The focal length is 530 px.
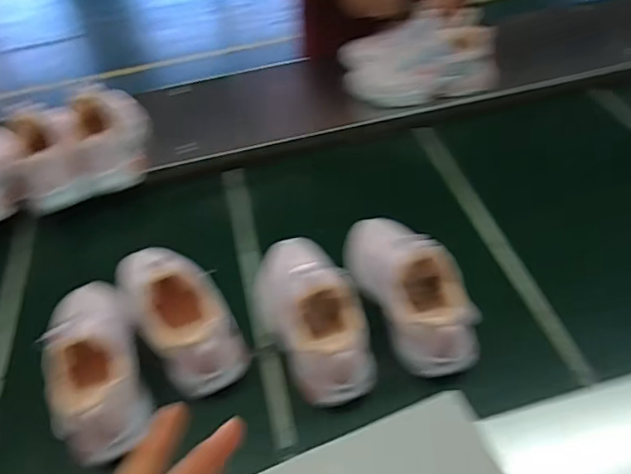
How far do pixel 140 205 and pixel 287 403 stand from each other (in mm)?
588

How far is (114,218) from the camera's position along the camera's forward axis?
953 millimetres

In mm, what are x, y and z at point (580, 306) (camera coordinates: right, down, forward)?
(548, 143, 1084)

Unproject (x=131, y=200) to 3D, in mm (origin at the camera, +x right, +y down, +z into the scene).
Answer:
(-346, -69, 986)

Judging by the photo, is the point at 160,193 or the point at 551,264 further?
the point at 551,264

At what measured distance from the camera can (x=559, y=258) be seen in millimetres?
1133

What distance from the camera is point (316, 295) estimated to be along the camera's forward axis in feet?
1.759

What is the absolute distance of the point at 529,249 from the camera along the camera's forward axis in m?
1.206

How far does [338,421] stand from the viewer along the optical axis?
55.2 cm

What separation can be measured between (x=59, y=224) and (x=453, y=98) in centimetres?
66.5

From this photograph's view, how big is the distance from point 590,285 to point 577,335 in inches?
4.77

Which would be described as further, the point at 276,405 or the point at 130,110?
the point at 130,110

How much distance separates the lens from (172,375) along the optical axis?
0.557m

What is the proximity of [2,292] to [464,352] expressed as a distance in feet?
1.917

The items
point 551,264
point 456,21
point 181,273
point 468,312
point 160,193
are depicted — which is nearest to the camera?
point 468,312

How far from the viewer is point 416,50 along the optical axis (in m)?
0.839

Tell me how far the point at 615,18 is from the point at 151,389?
1.215m

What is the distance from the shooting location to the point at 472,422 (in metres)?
0.480

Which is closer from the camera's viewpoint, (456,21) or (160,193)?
(456,21)

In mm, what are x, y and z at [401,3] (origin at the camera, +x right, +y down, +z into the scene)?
(134, -364, 821)

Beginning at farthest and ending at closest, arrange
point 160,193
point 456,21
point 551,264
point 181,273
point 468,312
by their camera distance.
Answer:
point 551,264
point 160,193
point 456,21
point 181,273
point 468,312

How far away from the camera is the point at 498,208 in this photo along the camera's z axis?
1300 mm

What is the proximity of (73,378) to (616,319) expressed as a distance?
36.77 inches
